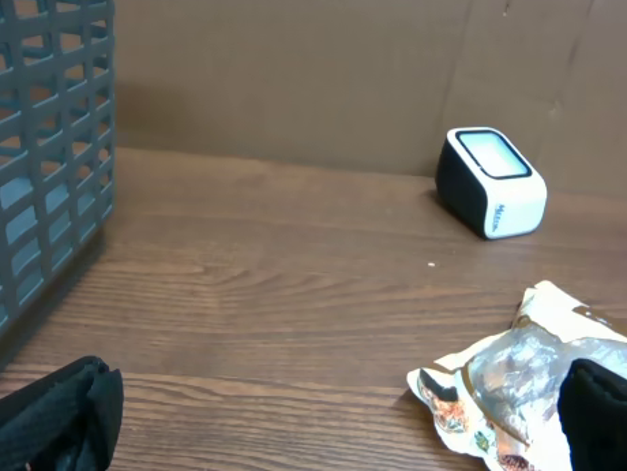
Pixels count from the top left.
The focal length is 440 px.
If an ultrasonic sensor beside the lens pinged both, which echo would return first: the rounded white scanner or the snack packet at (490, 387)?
The snack packet.
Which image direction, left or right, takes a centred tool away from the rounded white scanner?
Left.
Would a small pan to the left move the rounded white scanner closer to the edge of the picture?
Yes.
